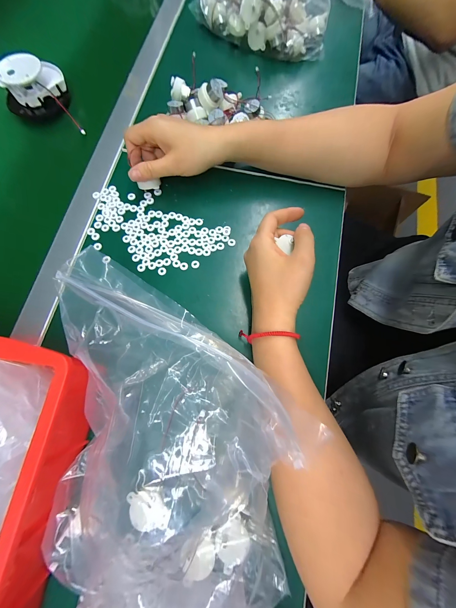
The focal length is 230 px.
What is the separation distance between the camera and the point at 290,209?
10.47 inches

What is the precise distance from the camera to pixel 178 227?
31.8 centimetres

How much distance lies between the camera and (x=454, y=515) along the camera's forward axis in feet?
0.483

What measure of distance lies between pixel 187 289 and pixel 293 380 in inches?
6.68

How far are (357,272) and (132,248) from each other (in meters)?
0.421

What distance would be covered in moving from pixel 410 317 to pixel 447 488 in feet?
0.532

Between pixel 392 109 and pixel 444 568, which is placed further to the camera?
pixel 392 109

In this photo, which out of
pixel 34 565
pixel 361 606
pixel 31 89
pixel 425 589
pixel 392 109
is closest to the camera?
pixel 425 589

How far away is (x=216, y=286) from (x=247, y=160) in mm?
180

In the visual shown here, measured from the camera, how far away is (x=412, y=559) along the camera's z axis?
0.509ft

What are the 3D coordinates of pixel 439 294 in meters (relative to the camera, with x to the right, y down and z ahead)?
(0.217, -0.009, 0.232)

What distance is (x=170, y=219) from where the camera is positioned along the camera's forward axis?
12.66 inches

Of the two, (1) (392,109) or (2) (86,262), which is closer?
(2) (86,262)

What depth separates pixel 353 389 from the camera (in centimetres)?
32.3

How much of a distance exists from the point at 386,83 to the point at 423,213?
391 mm

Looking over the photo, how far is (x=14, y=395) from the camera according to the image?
0.678 ft

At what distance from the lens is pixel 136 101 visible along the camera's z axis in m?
0.387

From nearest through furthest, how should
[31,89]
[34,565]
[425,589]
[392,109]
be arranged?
[425,589], [34,565], [392,109], [31,89]

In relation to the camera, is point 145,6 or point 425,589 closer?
point 425,589

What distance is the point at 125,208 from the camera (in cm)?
32.5

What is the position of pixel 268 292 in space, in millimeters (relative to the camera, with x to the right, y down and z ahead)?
(41, -12, 230)

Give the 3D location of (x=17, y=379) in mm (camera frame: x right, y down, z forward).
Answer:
(-210, 75, 225)

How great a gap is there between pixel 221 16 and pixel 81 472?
0.701 m
